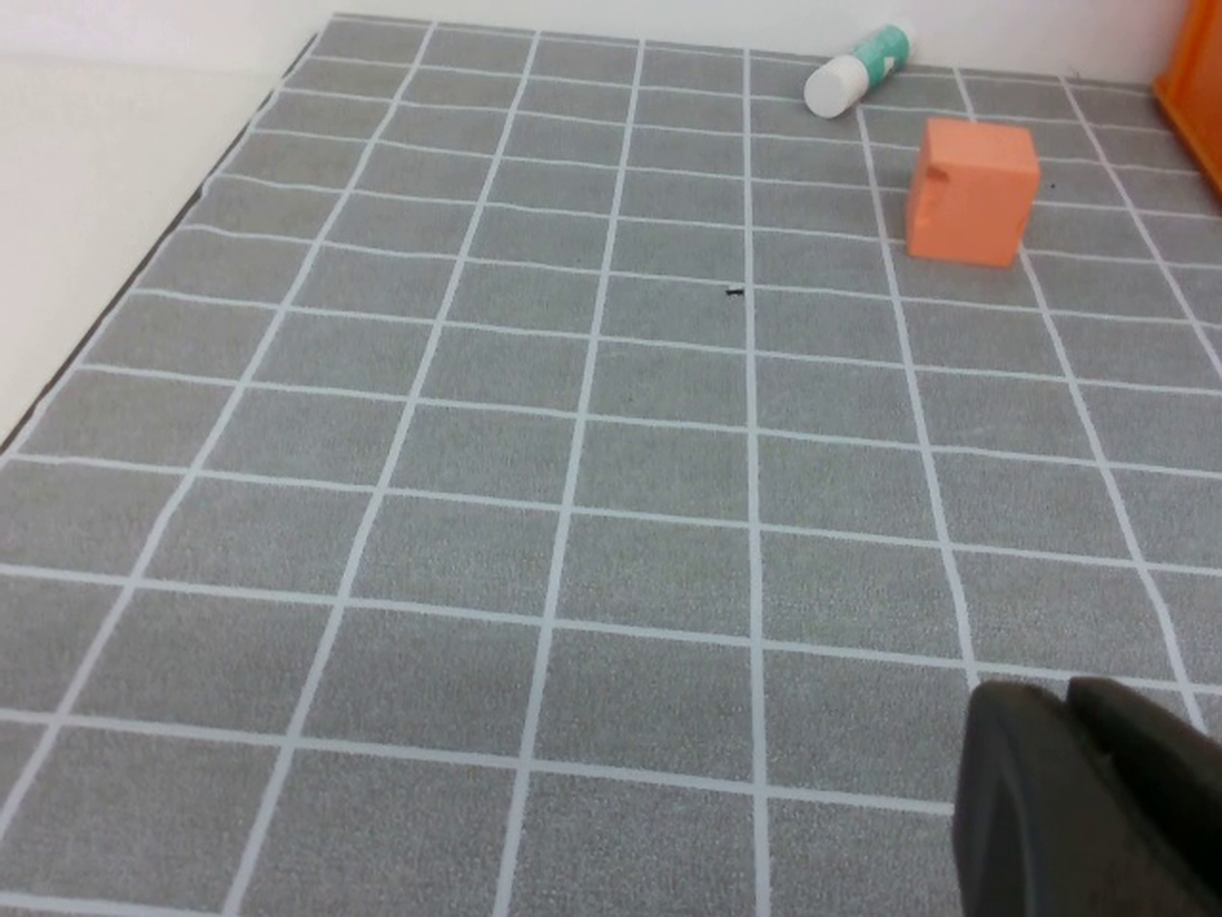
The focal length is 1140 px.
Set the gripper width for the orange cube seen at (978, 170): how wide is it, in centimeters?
Approx. 4.0 cm.
